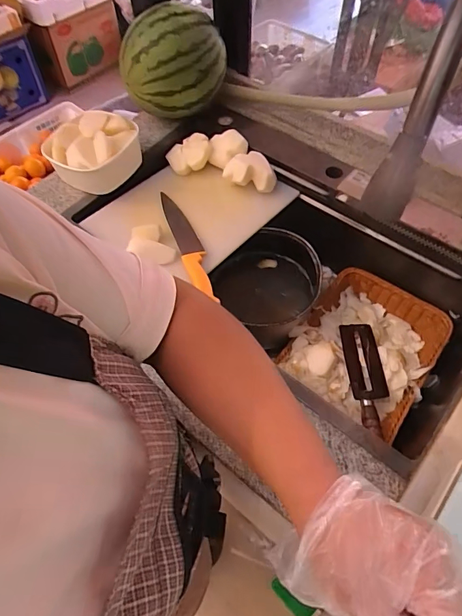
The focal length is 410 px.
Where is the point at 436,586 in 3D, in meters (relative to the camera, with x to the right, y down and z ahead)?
(0.104, 0.140, 0.207)

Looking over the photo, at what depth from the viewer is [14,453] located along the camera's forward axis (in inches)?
8.22

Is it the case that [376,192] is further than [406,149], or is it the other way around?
[376,192]

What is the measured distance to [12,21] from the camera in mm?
1562

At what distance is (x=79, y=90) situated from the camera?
209.7 centimetres

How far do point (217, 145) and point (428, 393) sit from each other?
0.673 metres

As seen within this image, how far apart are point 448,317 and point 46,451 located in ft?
2.725

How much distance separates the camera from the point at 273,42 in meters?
1.746

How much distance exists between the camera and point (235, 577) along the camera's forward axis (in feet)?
4.019

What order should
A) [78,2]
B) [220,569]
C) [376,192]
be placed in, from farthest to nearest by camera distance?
[78,2] > [220,569] > [376,192]

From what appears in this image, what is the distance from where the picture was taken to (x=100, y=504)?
0.247 m

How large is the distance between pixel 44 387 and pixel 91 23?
2100mm

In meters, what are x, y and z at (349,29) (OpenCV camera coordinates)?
(0.481, -1.133, 1.669)

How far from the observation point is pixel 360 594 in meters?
0.219

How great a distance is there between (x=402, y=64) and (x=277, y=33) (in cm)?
71.9

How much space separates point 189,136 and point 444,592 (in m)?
0.877

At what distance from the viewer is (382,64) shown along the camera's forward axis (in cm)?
201.8

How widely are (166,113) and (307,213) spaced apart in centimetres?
36.0

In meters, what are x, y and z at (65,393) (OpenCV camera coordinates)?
(-0.096, 0.049, 0.239)

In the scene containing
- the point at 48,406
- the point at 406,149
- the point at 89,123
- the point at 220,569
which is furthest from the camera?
the point at 220,569

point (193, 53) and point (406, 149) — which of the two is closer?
point (406, 149)

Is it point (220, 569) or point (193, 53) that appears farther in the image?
point (220, 569)

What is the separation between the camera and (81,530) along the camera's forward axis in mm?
234
